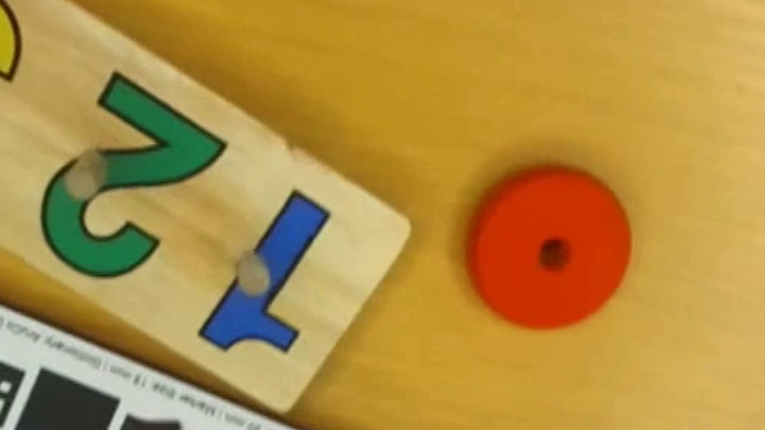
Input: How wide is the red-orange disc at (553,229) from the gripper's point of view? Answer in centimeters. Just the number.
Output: 3.6
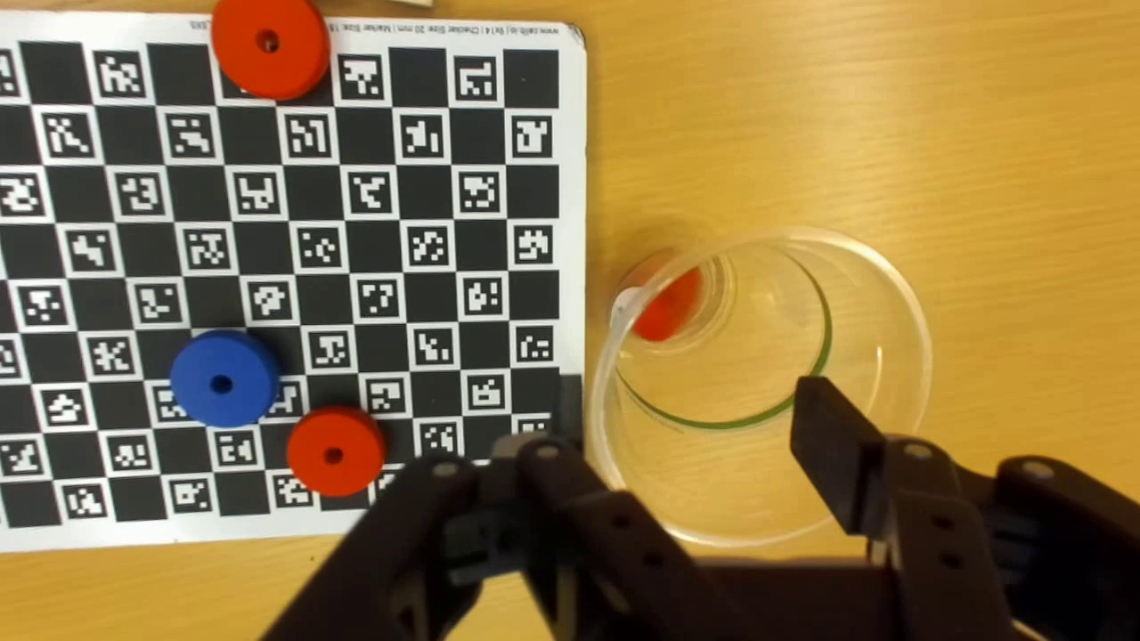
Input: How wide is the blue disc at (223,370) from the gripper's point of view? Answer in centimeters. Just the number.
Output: 3.8
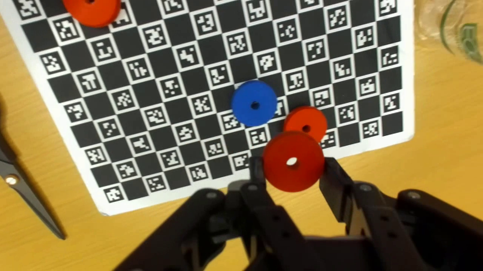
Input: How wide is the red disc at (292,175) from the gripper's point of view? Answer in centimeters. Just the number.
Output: 3.5
